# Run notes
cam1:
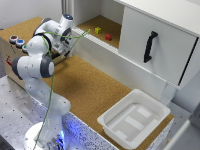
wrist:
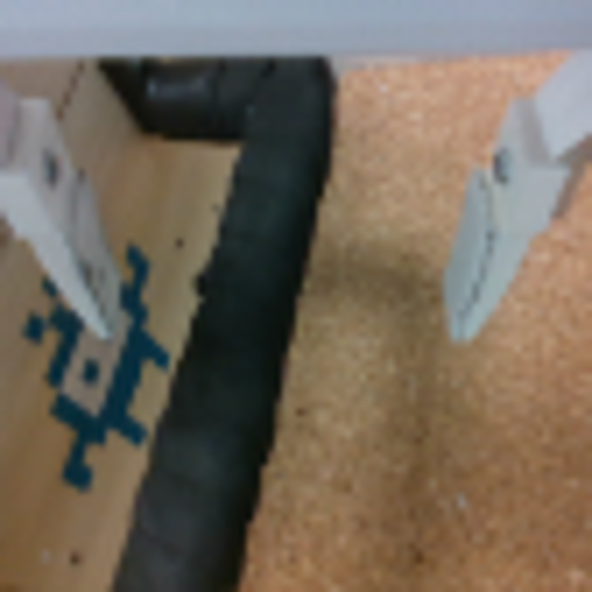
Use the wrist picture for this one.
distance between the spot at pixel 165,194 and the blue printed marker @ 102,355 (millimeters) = 70
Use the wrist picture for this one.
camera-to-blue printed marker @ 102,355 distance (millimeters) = 258
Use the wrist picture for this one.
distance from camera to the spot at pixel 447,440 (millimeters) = 326
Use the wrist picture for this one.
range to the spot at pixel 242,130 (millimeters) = 255
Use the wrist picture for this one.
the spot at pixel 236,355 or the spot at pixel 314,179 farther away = spot at pixel 314,179
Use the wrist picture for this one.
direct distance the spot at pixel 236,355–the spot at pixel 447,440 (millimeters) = 163
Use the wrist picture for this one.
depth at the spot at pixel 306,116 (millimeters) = 228
